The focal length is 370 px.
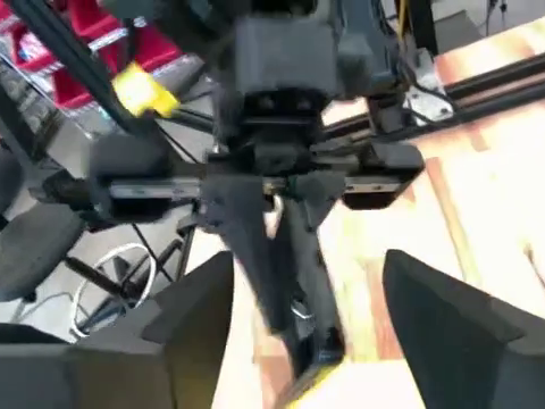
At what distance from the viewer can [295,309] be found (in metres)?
0.180

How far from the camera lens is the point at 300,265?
0.186m

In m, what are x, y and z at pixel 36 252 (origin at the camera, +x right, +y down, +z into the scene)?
(-0.805, 0.165, 1.260)

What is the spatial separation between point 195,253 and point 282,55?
494 millimetres

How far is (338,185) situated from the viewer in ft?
0.654

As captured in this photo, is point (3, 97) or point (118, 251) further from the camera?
point (118, 251)

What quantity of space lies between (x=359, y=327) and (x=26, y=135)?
660mm

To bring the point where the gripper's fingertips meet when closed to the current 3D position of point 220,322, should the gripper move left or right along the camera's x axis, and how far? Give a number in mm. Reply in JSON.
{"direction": "left", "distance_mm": 24}

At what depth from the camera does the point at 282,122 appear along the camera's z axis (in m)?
0.202

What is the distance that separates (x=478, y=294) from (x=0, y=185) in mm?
1770

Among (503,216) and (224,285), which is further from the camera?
(503,216)

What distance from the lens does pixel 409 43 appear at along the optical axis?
63.4 cm

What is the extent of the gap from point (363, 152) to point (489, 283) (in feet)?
0.892

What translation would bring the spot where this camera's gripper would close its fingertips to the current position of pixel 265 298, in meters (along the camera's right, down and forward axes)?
(-0.015, 0.026, 0.068)

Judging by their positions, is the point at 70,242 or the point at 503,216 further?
the point at 70,242

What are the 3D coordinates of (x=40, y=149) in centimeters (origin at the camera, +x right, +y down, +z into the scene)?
(-43.7, -10.4, 69.5)

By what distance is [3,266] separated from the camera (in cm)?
129.2

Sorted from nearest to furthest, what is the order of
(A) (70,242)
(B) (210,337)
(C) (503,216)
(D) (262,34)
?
(B) (210,337) < (D) (262,34) < (C) (503,216) < (A) (70,242)

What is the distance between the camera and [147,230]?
78.60 inches

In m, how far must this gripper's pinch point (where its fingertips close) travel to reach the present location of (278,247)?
0.085

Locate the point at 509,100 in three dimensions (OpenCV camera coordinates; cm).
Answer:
(33.8, -14.8, 51.7)

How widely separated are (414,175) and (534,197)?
296mm

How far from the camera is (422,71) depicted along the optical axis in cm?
59.8

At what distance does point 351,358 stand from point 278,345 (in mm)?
93

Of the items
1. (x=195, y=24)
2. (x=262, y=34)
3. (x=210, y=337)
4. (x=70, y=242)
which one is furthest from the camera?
(x=70, y=242)

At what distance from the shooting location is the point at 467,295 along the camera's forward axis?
75 millimetres

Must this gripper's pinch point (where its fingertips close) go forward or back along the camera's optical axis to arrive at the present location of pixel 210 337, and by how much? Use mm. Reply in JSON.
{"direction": "back", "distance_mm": 30}
